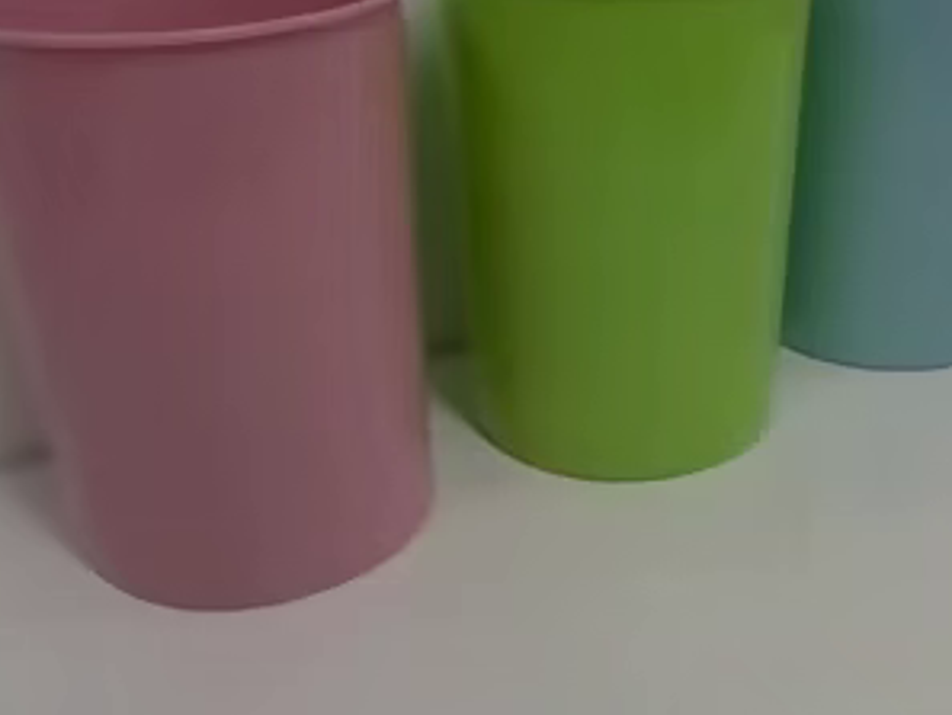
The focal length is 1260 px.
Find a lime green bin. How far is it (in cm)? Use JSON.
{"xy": [626, 142], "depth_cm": 49.2}
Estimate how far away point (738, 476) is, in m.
0.583
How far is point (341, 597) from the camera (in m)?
0.504
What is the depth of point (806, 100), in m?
0.611
